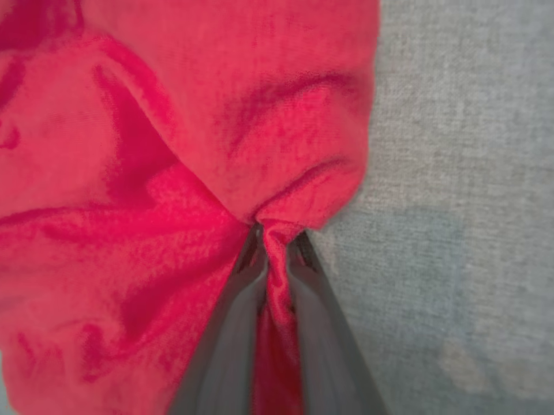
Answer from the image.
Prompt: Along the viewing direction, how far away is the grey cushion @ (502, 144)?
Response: ~0.082 metres.

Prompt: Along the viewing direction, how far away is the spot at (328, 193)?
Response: ~0.089 metres.

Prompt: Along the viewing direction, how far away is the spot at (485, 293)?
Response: ~0.081 metres.

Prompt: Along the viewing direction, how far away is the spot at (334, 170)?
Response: ~0.089 metres.

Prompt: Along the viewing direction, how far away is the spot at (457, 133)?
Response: ~0.085 metres.

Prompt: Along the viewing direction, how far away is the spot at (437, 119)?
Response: ~0.086 metres.

